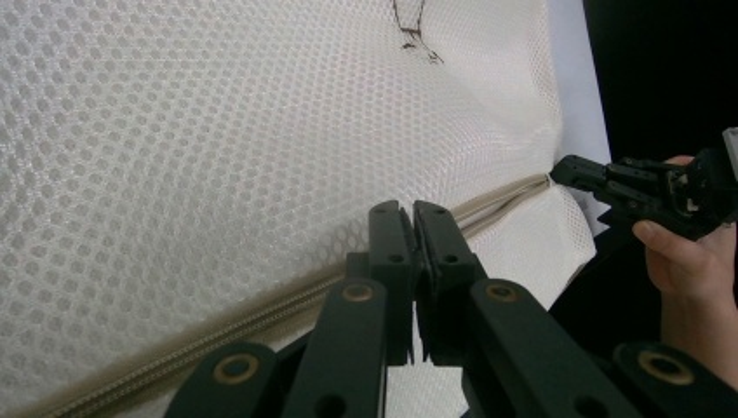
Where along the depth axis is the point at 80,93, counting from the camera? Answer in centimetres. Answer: 10.5cm or so.
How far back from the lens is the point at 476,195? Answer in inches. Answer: Approximately 8.9in.
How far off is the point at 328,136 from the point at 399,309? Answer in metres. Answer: Roughly 0.099m.
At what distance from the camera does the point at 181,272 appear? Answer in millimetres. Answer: Depth: 118mm.
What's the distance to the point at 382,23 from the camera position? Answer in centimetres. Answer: The camera is 19.7cm from the point at 382,23.
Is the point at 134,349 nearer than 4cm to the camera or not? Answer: no
